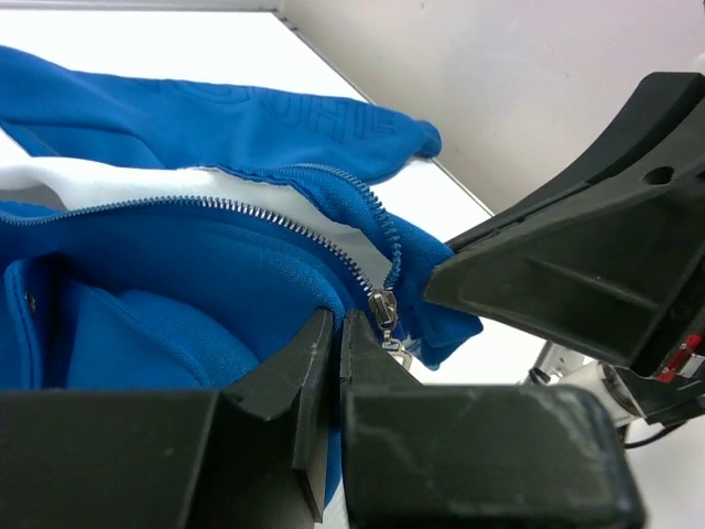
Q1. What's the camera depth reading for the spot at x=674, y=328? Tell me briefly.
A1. 15 cm from the camera.

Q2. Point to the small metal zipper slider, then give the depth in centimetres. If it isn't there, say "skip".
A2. x=383, y=310, 15 cm

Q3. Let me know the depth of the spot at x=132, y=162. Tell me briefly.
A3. About 36 cm.

